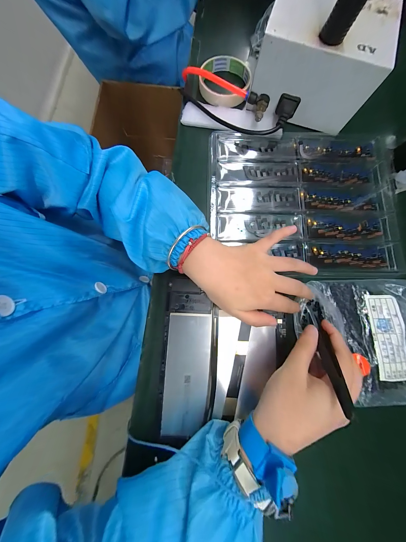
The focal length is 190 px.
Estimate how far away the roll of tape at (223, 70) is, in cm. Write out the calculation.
Endpoints: (198, 81), (251, 81)
Real size ≈ 8.6 cm
Apparent size = 251 − 198 = 53 px
Depth = focal length × real size / apparent size = 190 × 8.6 / 53 = 30.8 cm
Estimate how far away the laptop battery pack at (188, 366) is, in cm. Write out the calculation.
Endpoints: (191, 281), (180, 438)
Real size ≈ 18.8 cm
Apparent size = √((191 − 180)² + (438 − 281)²) = 157 px
Depth = focal length × real size / apparent size = 190 × 18.8 / 157 = 22.8 cm
